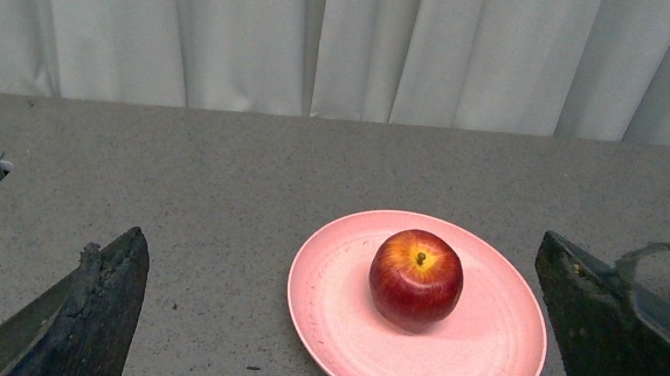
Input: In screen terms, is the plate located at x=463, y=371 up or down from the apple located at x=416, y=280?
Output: down
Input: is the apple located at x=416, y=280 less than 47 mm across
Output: no
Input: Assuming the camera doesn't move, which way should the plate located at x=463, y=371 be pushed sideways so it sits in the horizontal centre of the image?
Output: left
